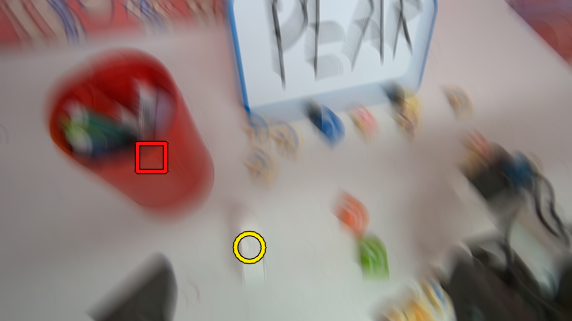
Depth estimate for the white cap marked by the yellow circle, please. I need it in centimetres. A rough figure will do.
Estimated at 29 cm.

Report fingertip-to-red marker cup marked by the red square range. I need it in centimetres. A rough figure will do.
It measures 18 cm.

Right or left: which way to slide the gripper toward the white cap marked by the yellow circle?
Easy: left.

